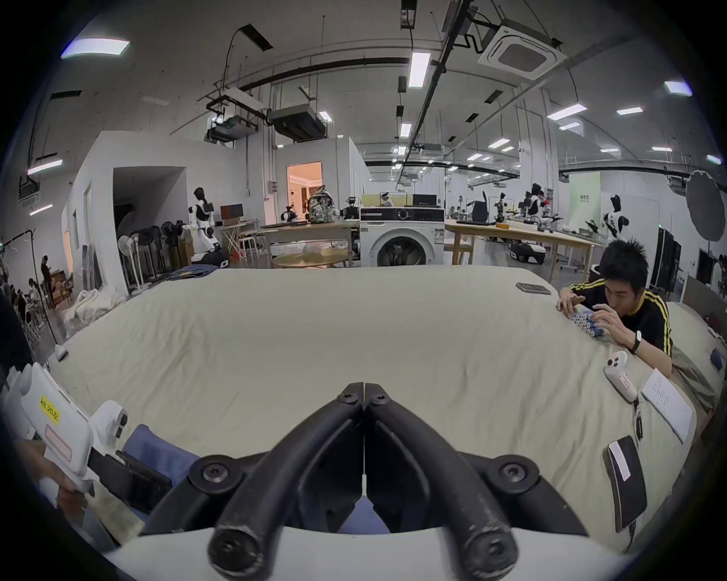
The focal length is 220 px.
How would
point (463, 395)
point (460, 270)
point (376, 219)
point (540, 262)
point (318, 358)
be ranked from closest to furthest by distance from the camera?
1. point (463, 395)
2. point (318, 358)
3. point (460, 270)
4. point (376, 219)
5. point (540, 262)

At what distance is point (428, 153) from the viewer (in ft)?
22.616

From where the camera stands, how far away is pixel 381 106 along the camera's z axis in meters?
5.898

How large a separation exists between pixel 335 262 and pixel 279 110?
16.641 feet

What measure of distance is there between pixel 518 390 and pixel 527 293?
1.711 ft

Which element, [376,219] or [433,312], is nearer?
[433,312]

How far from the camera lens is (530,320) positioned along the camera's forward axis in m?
0.478

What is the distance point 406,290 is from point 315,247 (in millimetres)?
1532

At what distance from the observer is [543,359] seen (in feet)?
1.094

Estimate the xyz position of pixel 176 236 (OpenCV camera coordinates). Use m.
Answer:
(-3.880, -1.115, 3.278)

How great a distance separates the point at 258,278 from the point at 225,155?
6.050 m

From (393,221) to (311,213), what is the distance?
0.723m

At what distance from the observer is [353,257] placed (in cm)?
181.8

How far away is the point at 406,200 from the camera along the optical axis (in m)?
7.291

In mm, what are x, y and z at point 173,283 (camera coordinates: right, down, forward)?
(-985, -37, 836)

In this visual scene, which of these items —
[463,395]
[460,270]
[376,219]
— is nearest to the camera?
[463,395]

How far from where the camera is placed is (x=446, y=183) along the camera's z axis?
6.991 metres

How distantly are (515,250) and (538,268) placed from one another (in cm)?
61.0

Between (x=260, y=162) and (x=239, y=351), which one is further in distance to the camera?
(x=260, y=162)

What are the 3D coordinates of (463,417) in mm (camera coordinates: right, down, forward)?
(147, 187, 260)

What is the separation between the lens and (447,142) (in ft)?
21.771

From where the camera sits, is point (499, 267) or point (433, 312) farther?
point (499, 267)

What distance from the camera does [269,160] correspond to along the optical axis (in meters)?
5.275
